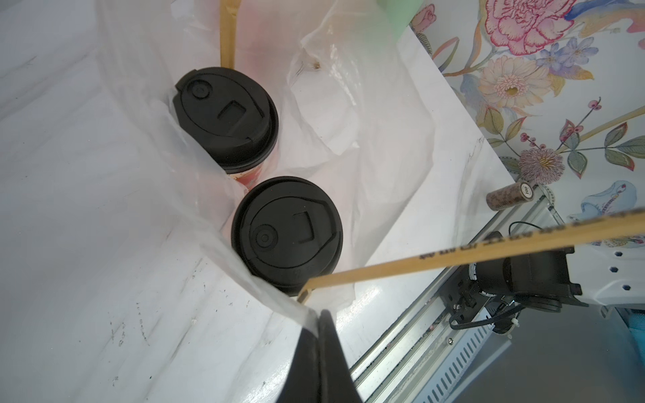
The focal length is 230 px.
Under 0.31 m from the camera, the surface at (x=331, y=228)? Yep
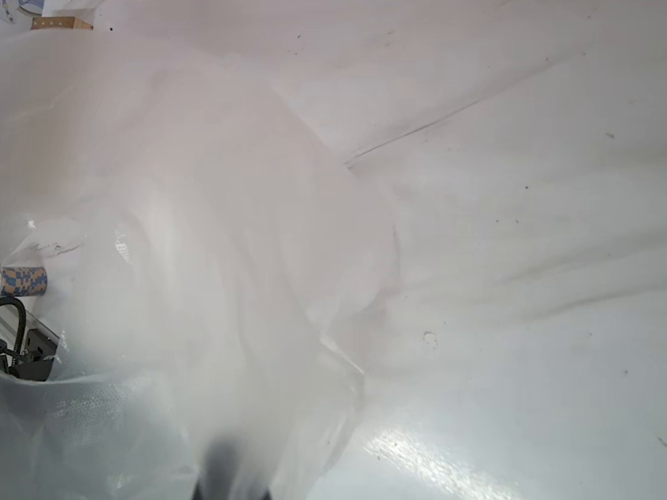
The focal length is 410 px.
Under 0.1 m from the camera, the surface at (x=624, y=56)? Nope
